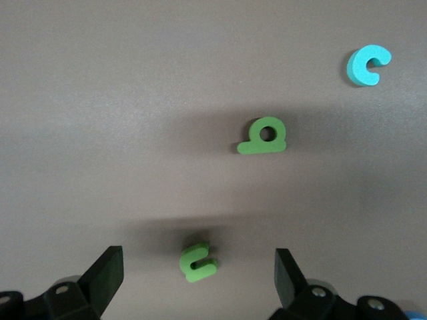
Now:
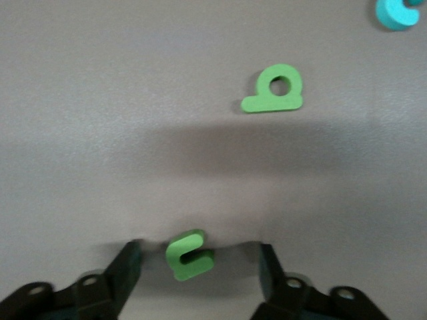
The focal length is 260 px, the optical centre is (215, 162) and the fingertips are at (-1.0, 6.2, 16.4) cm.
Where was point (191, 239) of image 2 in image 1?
[199, 251]
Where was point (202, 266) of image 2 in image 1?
[208, 271]
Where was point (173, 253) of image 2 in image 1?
[185, 261]
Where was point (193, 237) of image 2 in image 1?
[200, 250]
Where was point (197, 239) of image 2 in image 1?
[204, 251]
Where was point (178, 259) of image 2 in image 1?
[189, 266]
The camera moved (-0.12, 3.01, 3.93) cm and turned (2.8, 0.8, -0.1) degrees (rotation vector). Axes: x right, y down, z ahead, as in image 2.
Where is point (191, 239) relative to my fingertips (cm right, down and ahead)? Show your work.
Match in image 1: (199, 251)
Lens distortion: small
With the camera's turn undone = (199, 251) rotated by (-2.8, -0.8, 0.1) degrees = (195, 266)
Shift in y = 266 − 239 = 27 px
Pixels from centre = 266 − 162 = 104 px
Depth = (focal length × move down − pixels from centre × move ahead) ÷ shift = (260 × 3.01 − 104 × 3.93) ÷ 27 = (782.6 − 408.72) ÷ 27 = 373.88 ÷ 27 = 13.8 cm
Right of the camera = (x − centre x) × depth ÷ focal length = (191 − 215) × 13.8 ÷ 260 = -1.3 cm
Down from the camera = (y − centre y) × depth ÷ focal length = (239 − 162) × 13.8 ÷ 260 = 4.1 cm
From the fingertips = (right, down, depth) − fingertips = (-1.3, 4.1, 13.8) − (-1.0, 6.2, 16.4) = (-0.3, -2.1, -2.6) cm
Is that point where the fingertips would close? no
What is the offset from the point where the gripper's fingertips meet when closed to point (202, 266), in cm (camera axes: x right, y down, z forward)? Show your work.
Match in image 1: (208, 271)
Lens distortion: small
With the camera's turn undone = (208, 271) rotated by (-2.8, -0.8, 0.1) degrees = (204, 286)
Shift in y = 286 − 266 = 20 px
Pixels from centre = 286 − 162 = 124 px
Depth = (focal length × move down − pixels from centre × move ahead) ÷ shift = (260 × 3.01 − 124 × 3.93) ÷ 20 = (782.6 − 487.32) ÷ 20 = 295.28 ÷ 20 = 14.8 cm
Right of the camera = (x − centre x) × depth ÷ focal length = (202 − 215) × 14.8 ÷ 260 = -0.7 cm
Down from the camera = (y − centre y) × depth ÷ focal length = (266 − 162) × 14.8 ÷ 260 = 5.9 cm
From the fingertips = (right, down, depth) − fingertips = (-0.7, 5.9, 14.8) − (-1.0, 6.2, 16.4) = (0.3, -0.3, -1.6) cm
Is that point where the fingertips would close? yes
